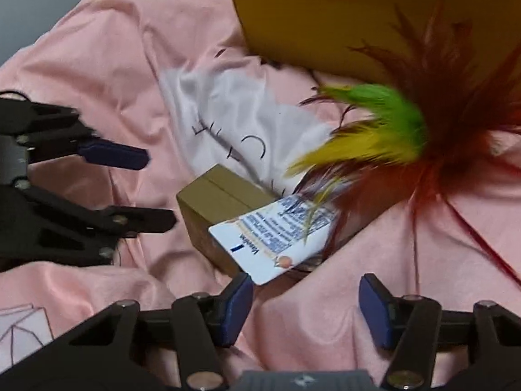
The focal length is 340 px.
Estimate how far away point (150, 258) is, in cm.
23.5
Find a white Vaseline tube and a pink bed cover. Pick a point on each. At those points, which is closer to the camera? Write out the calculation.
White Vaseline tube: at (267, 240), depth ≈ 18.0 cm
Pink bed cover: at (143, 56), depth ≈ 28.1 cm
Depths: 18.0 < 28.1
Closer: white Vaseline tube
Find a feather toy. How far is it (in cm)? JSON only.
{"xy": [429, 127], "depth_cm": 15.7}
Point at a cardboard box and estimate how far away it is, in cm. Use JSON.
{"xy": [216, 197], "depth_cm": 21.7}
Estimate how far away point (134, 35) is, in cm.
27.6
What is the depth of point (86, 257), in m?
0.13
